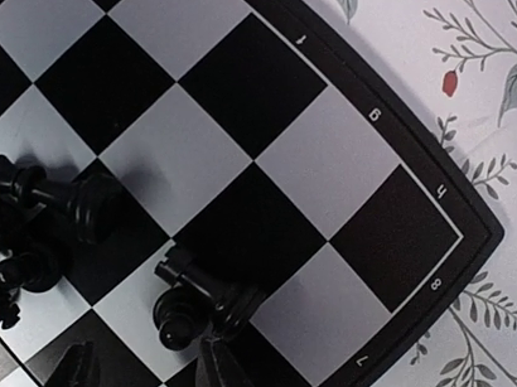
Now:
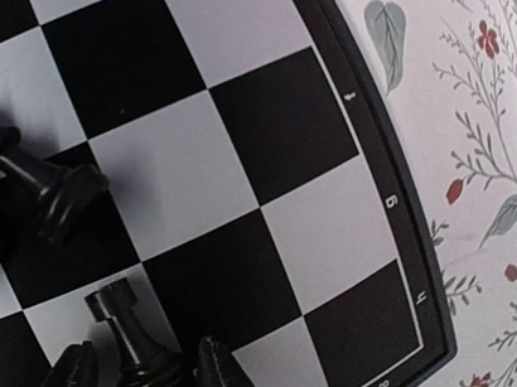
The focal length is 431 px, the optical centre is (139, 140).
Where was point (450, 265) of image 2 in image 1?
[473, 152]
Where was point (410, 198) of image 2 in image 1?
[392, 106]
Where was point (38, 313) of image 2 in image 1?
[104, 305]
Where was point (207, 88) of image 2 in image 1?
[176, 81]
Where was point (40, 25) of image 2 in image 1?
[34, 83]
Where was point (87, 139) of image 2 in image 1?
[97, 155]
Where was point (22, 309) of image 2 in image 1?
[90, 307]
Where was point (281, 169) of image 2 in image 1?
[261, 123]
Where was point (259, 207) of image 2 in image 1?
[253, 161]
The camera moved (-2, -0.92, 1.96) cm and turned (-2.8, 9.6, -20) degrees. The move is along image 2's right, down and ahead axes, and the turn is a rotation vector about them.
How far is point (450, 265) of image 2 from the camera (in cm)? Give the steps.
Same point in image 1: (473, 152)
Lens distortion: too large to triangulate
Depth by eye: about 11.9 cm
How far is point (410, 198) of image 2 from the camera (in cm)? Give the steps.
Same point in image 1: (392, 106)
Lens distortion: too large to triangulate
Depth by eye: about 10.2 cm
